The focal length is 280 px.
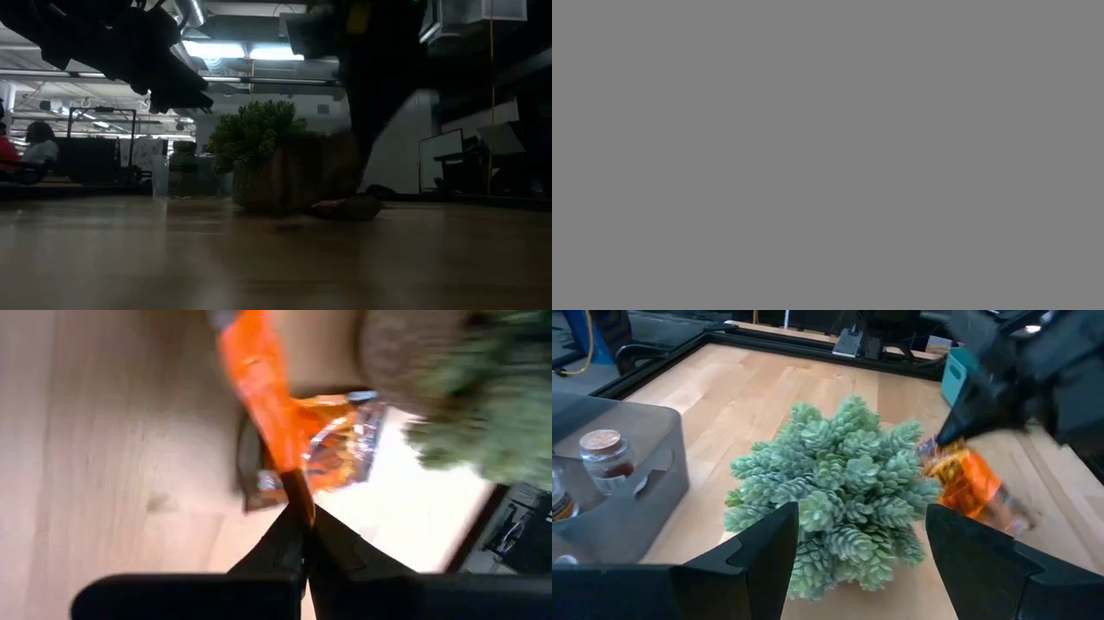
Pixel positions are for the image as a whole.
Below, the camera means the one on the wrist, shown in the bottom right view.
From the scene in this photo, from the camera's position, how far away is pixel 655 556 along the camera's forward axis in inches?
9.64

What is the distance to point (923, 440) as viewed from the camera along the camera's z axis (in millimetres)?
424

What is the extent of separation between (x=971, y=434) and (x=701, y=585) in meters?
0.282

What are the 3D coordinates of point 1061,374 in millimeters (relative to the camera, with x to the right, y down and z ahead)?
(170, -69, 204)

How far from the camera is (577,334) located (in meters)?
2.115

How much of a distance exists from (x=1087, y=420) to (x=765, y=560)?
0.232 m

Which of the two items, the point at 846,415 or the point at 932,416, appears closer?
the point at 846,415

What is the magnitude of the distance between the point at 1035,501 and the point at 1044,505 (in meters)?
0.010

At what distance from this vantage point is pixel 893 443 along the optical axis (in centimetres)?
17.8

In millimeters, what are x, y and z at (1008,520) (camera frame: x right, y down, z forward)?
(143, 43, 223)

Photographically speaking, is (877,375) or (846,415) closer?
(846,415)

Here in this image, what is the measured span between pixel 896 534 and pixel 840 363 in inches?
19.73

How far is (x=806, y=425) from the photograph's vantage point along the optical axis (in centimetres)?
19.3

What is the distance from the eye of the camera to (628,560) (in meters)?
0.229

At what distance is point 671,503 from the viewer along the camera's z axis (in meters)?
0.275

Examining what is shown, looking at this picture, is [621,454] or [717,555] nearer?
[717,555]

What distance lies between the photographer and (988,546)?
7.0 centimetres
